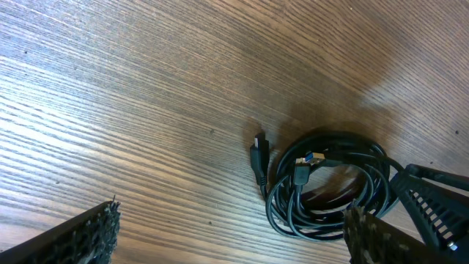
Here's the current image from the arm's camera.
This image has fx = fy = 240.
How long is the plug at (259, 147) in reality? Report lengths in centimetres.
4.9 cm end to end.

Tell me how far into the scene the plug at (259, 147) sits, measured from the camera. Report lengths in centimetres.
Estimated at 20.7 cm.

